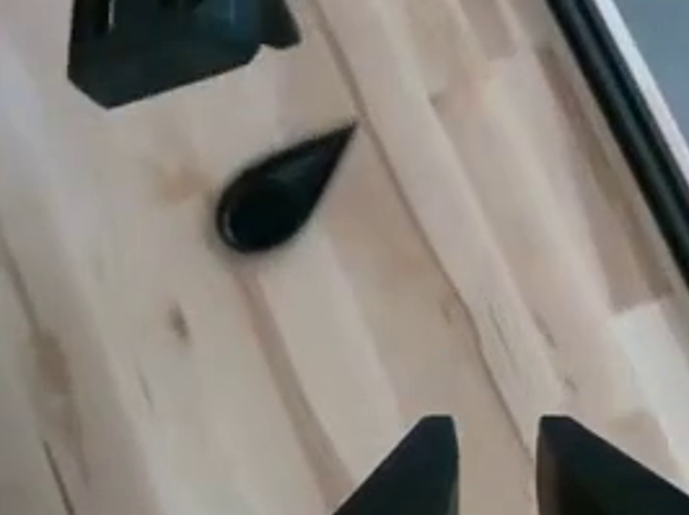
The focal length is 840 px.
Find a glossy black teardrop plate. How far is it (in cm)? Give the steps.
Location: (270, 195)
Endpoints: (274, 157), (307, 222)
Size in pixels = sqrt((307 - 274)^2 + (222 - 157)^2) = 73 px
True size: about 4.0 cm
Depth = focal length * true size / size in pixels = 840 * 4.0 / 73 = 46.0 cm
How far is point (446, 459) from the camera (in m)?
0.091
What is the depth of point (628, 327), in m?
0.483
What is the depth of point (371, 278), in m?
0.471
